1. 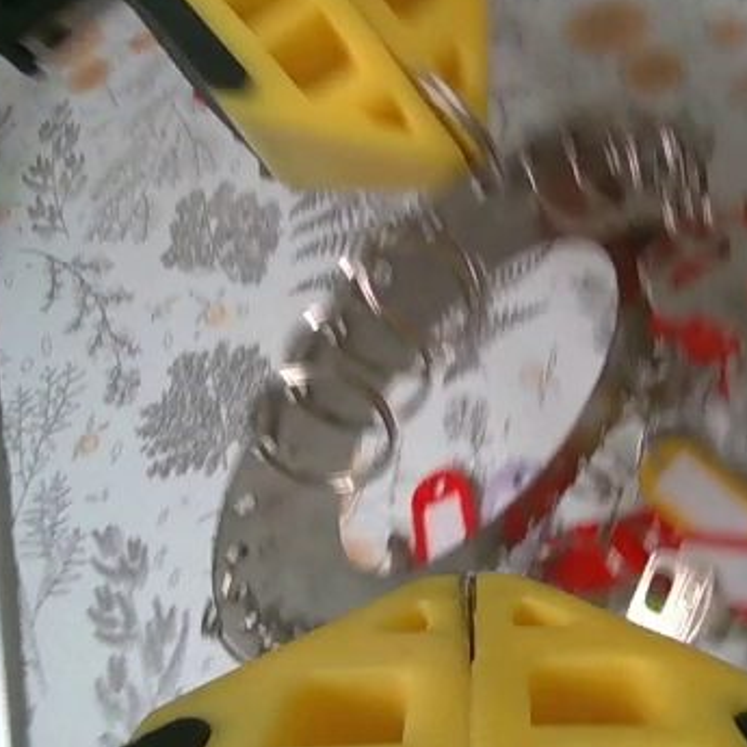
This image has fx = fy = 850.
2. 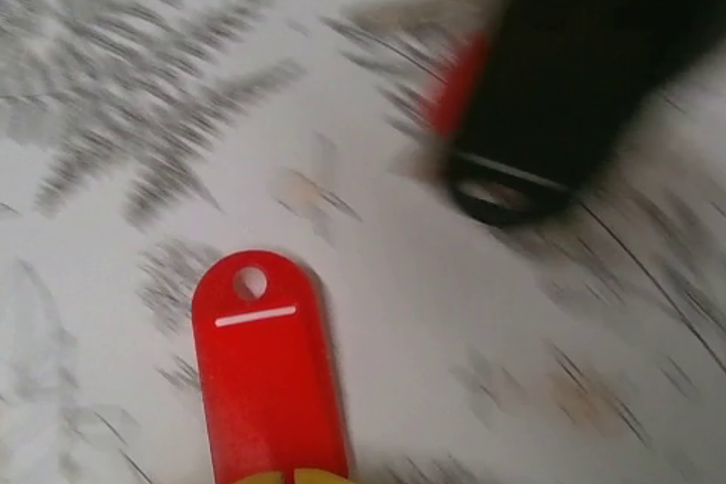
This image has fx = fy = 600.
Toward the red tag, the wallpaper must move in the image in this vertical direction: down.
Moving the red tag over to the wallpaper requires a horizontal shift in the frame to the left.
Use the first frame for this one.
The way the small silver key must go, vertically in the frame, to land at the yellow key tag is up.
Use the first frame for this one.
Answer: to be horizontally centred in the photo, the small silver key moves left.
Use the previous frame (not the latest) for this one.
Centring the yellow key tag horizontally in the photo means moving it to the left.
